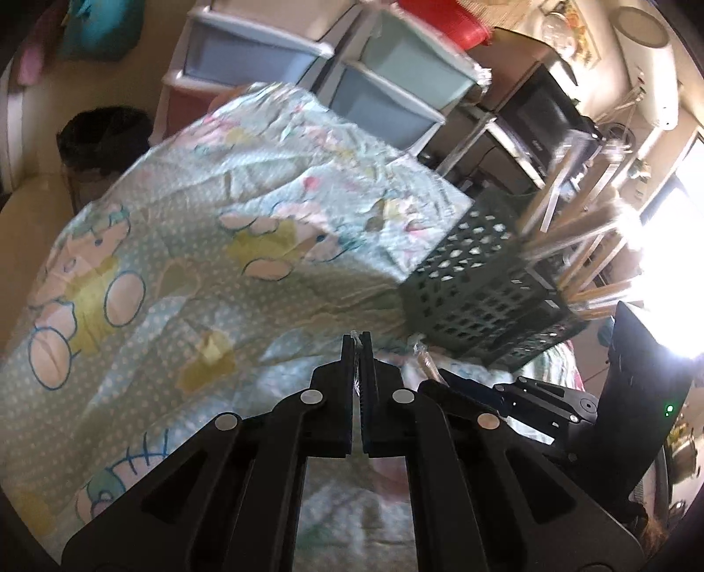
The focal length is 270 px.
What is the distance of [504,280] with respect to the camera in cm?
15.7

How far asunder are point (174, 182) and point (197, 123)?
12.4cm

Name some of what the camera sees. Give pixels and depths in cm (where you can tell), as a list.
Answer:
- black bin [106,137]
- black appliance [541,115]: 55.6 cm
- cartoon-print cloth [185,247]: 14.9 cm

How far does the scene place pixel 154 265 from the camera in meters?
0.131

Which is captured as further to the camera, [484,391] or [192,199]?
[192,199]

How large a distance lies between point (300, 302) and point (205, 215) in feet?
0.303

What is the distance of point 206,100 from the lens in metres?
0.419

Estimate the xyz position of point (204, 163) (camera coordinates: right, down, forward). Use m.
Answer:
(-0.132, -0.105, 0.203)

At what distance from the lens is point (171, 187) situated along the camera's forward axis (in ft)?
0.552

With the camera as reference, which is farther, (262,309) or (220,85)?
(220,85)

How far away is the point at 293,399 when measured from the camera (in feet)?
0.249

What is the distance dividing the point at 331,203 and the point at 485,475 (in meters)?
0.257

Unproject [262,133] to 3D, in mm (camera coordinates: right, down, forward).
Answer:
(-111, -182, 289)

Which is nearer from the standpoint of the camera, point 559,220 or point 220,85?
point 559,220

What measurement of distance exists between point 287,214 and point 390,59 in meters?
0.511

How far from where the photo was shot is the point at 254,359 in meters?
0.133

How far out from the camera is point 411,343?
0.203m

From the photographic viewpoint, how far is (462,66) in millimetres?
449
